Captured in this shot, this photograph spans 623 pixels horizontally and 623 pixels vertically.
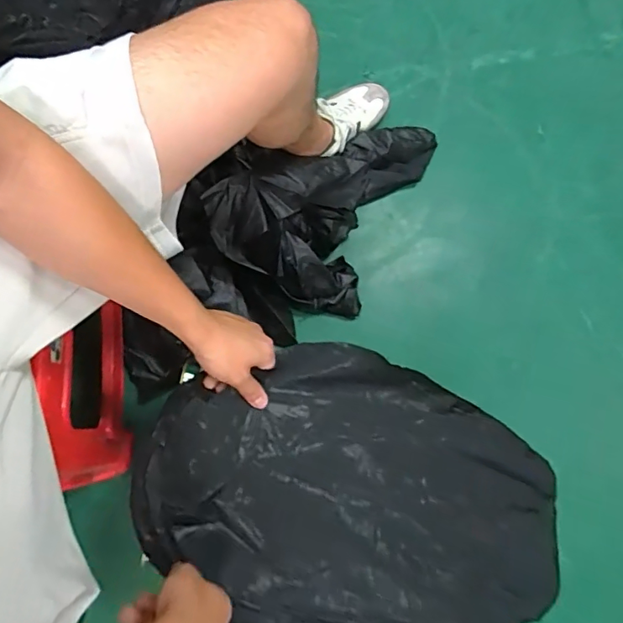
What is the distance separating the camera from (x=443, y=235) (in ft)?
3.103

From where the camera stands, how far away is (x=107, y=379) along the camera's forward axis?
0.724 meters

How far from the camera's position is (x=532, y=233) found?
963mm

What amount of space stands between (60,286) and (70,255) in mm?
69

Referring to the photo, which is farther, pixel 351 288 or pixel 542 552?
pixel 351 288

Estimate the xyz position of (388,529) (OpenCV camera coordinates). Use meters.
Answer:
(0.076, 0.227, 0.604)

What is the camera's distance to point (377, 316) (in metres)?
0.909

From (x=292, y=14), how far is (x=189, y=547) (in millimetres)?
553

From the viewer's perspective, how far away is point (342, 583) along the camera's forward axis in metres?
0.591

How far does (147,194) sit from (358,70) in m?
0.666

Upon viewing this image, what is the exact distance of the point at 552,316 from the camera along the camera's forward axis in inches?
37.20

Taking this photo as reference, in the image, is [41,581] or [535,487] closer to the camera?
[41,581]

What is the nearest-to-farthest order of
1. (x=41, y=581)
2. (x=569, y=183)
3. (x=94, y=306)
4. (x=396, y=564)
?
1. (x=41, y=581)
2. (x=94, y=306)
3. (x=396, y=564)
4. (x=569, y=183)

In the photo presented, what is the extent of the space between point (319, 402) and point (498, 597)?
0.839 feet

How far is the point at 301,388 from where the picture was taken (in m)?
0.626

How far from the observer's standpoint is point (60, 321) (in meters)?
0.473

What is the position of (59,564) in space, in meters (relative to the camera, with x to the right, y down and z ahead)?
(-0.227, 0.223, 0.465)

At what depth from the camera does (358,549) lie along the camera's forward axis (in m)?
0.598

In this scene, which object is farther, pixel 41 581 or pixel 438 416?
pixel 438 416

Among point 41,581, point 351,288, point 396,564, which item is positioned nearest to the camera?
point 41,581

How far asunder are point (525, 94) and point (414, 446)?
75.5cm

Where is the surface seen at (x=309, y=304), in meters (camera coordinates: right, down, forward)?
(-0.007, -0.017, 0.867)

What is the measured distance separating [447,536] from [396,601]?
0.083 meters
